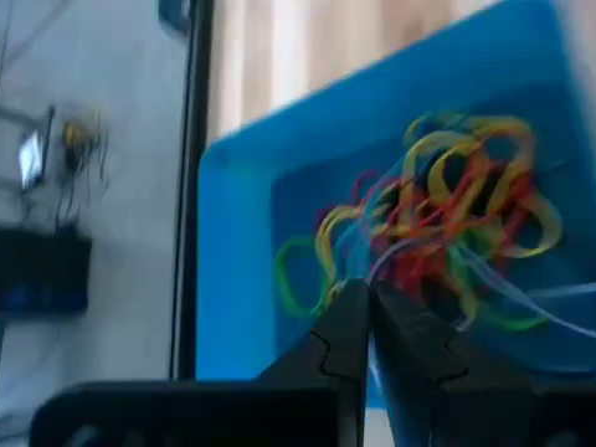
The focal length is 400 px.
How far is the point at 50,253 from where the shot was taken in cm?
245.7

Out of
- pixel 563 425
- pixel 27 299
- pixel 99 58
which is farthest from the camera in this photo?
pixel 99 58

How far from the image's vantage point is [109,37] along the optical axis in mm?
2984

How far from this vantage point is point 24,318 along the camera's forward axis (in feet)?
7.63

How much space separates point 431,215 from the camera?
0.734ft

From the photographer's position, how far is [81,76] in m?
3.19

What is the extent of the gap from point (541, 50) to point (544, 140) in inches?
1.96

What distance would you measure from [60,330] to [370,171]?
2.90m

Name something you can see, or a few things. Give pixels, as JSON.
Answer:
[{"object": "thin pale grey-blue band", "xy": [579, 298]}]

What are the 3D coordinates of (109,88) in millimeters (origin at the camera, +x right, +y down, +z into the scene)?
(-1264, -913, 2839)

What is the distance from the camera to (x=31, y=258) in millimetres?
2392

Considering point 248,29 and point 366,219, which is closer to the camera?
point 366,219

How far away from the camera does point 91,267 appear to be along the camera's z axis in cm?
254.3

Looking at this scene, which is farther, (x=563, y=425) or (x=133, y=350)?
(x=133, y=350)

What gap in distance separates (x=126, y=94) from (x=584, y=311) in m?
2.90

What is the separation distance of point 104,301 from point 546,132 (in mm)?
2511

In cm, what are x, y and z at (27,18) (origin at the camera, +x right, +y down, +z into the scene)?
(-269.1, -206.1, 427.3)

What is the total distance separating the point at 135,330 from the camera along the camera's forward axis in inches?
82.50
